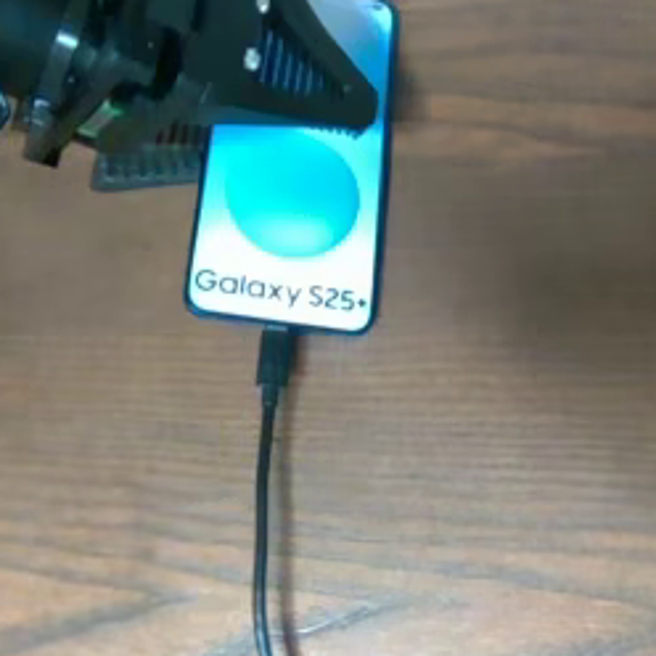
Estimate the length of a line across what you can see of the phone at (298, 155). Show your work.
Real size ≈ 7.5 cm
Edge pixels: (211, 145), (387, 166)
Size in the image = √((387 − 211)² + (166 − 145)²) = 177 px
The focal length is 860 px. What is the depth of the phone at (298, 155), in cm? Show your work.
Depth = focal length × real size ÷ size in the image = 860 × 7.5 ÷ 177 = 36.4 cm
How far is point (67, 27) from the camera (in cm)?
25.8
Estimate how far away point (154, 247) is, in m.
0.369
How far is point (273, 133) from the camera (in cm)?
36.3
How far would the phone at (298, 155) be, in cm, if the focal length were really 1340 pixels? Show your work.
Depth = focal length × real size ÷ size in the image = 1340 × 7.5 ÷ 177 = 56.8 cm
